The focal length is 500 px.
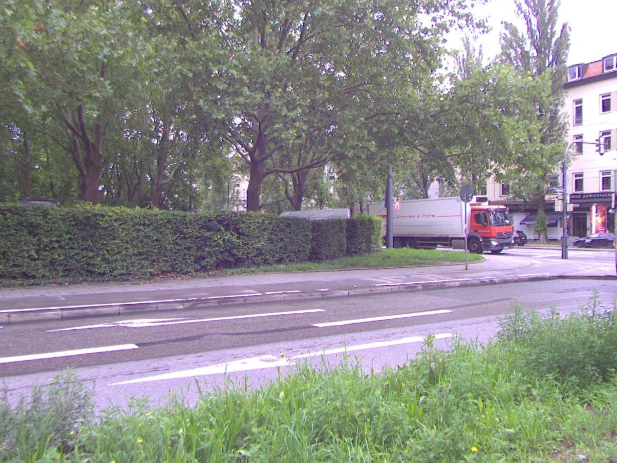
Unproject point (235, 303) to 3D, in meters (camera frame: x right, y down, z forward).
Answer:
(-1.46, 1.39, 10.01)

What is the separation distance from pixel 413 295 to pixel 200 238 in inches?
244

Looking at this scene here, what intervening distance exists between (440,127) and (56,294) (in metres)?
13.8

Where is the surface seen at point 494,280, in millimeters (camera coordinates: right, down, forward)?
(5262, 1341, 14920)

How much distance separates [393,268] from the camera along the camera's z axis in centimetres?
1674

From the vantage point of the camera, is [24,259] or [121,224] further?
[121,224]

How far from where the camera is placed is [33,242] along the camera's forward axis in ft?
37.1

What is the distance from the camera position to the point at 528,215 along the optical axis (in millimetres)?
64969

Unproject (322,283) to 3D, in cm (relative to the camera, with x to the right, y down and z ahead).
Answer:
(34, 125, 1254)

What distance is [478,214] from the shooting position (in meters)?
33.1

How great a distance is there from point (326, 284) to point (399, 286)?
6.75 feet

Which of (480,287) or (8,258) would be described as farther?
(480,287)

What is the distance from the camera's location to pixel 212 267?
47.5 feet

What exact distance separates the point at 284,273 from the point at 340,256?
18.9 feet

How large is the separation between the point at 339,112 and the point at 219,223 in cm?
611

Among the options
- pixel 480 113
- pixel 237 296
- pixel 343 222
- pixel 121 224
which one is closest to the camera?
pixel 237 296

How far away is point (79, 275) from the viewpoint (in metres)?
12.0

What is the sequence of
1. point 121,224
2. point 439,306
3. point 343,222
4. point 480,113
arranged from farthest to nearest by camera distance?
1. point 343,222
2. point 480,113
3. point 121,224
4. point 439,306

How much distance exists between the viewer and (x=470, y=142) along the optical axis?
20435mm

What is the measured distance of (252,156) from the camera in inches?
833

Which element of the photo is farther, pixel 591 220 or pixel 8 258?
pixel 591 220

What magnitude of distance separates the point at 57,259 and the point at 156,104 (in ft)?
27.6

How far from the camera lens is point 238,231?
1528 cm
